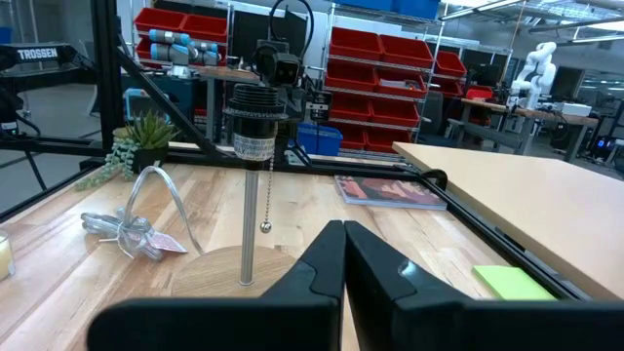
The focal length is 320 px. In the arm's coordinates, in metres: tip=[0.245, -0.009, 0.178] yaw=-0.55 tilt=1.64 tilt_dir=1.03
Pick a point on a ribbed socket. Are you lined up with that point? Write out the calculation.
Ribbed socket: at (255, 119)
Spot straight below the gripper: below the picture
Offset right in the picture ≈ -0.057 m
Offset up in the picture ≈ 0.145 m
Picture right, in the arm's axes = (cos(yaw), sin(yaw)) = (cos(-0.55), sin(-0.55)) = (0.853, -0.523)
Picture up, in the arm's axes = (-sin(yaw), cos(yaw)) = (0.523, 0.853)
Move = offset right · picture right + offset up · picture up = -0.057 · (0.853, -0.523) + 0.145 · (0.523, 0.853) = (0.027, 0.153) m
Target = tip + move = (0.245, -0.009) + (0.027, 0.153) = (0.272, 0.144) m
Distance to move = √(0.027² + 0.153²) = 0.155 m
Lined up (within 0.02 m)? 0.155 ≥ 0.02, so no
